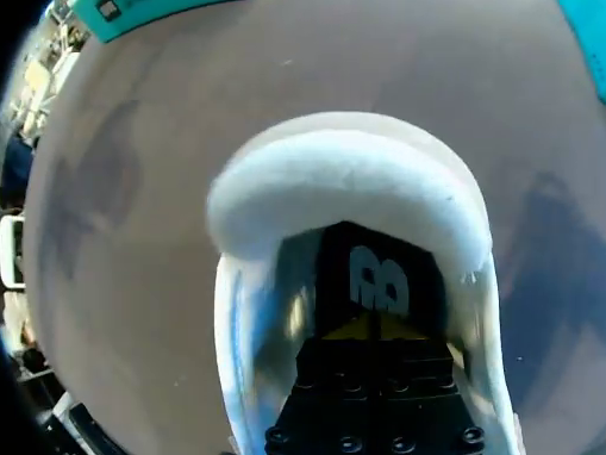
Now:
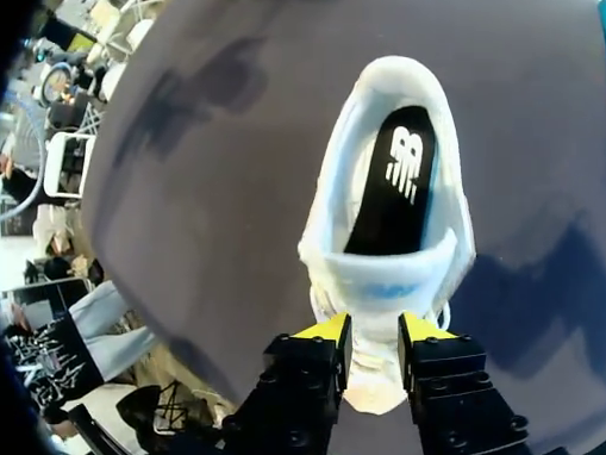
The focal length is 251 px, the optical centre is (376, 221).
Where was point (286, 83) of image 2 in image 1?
[163, 170]
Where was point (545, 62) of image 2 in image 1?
[525, 65]
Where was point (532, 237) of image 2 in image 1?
[553, 317]
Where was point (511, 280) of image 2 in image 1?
[533, 374]
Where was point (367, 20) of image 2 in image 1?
[268, 44]
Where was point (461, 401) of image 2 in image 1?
on the gripper
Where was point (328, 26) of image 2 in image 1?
[214, 65]
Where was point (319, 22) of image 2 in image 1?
[204, 60]
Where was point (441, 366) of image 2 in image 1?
on the gripper
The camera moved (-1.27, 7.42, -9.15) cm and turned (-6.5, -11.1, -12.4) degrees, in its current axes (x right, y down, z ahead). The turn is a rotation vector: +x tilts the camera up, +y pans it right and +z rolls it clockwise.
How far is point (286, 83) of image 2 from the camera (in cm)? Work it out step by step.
Match in image 1: (163, 170)
Lens distortion: too large to triangulate
Estimated depth ≈ 24.5 cm
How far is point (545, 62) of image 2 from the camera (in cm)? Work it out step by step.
Match in image 1: (525, 65)
Lens distortion: too large to triangulate
Estimated depth ≈ 21.7 cm
